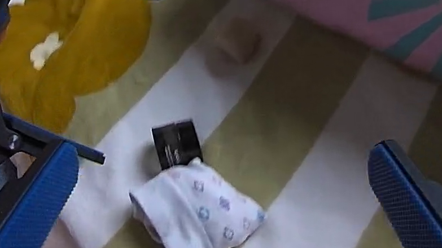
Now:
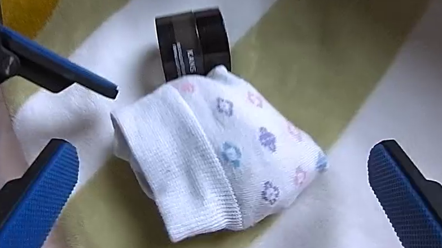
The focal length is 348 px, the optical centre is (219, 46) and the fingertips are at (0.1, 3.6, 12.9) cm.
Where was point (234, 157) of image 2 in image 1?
[206, 214]
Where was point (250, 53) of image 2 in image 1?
[216, 145]
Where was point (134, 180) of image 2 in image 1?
[146, 233]
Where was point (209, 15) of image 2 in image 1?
[185, 126]
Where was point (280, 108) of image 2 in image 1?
[233, 183]
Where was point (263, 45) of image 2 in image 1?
[224, 139]
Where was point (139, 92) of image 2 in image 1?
[144, 176]
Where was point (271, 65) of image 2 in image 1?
[229, 153]
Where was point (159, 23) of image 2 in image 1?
[154, 132]
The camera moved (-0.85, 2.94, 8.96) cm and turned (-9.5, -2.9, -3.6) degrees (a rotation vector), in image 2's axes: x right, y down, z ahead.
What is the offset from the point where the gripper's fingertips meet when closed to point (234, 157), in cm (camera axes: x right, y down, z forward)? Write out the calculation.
Same point in image 1: (206, 214)
Lens distortion: too large to triangulate
Estimated depth ~ 11.2 cm
Right of the camera = (x - centre x) * depth / focal length = (234 - 219) * 11.2 / 348 = 0.5 cm
Down from the camera = (y - centre y) * depth / focal length = (157 - 46) * 11.2 / 348 = 3.6 cm
Offset = (right, down, depth) - fingertips = (0.5, 3.6, 11.2) - (0.1, 3.6, 12.9) = (0.4, 0.0, -1.7) cm
Would closing now pinch that exact spot? yes
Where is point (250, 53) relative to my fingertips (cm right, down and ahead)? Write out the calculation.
Same point in image 1: (216, 145)
Lens distortion: too large to triangulate
Estimated depth ~ 17.8 cm
Right of the camera = (x - centre x) * depth / focal length = (250 - 219) * 17.8 / 348 = 1.6 cm
Down from the camera = (y - centre y) * depth / focal length = (53 - 46) * 17.8 / 348 = 0.4 cm
Offset = (right, down, depth) - fingertips = (1.6, 0.4, 17.8) - (0.1, 3.6, 12.9) = (1.5, -3.2, 4.9) cm
Would closing now pinch that exact spot? no
